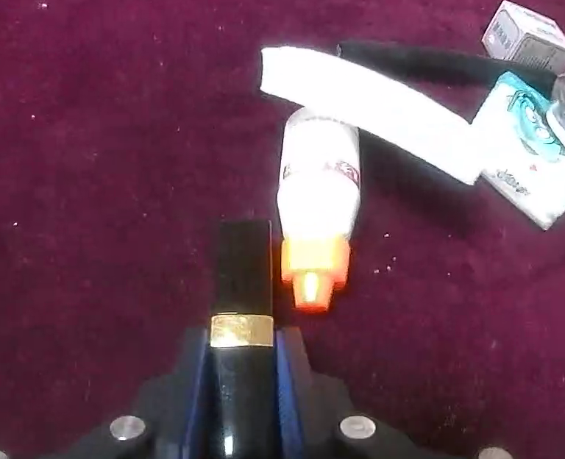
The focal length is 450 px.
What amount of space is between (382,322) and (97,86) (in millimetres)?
150

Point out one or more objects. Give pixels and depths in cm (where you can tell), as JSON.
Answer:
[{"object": "orange cap", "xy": [316, 262], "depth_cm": 12.6}, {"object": "gold band", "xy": [243, 331]}]

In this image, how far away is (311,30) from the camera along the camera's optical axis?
224mm

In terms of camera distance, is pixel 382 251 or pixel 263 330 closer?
pixel 263 330

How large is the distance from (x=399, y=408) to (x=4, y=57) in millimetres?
229

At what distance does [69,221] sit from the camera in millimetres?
142

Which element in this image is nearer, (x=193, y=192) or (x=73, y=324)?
(x=73, y=324)

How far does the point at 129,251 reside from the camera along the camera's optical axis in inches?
5.52

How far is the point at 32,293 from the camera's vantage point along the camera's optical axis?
0.413 ft

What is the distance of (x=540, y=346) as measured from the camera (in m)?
0.146

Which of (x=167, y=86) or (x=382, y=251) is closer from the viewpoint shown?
(x=382, y=251)

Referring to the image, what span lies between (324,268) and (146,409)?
6.3 centimetres

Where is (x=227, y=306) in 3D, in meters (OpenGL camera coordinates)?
(-0.014, -0.020, -0.118)

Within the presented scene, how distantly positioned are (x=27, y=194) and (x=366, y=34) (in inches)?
7.48

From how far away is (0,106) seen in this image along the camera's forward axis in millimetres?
164

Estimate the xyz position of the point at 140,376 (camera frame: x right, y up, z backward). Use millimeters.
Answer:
(-40, -42, -120)

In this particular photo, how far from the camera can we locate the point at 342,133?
0.147m

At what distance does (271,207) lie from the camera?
0.158 m
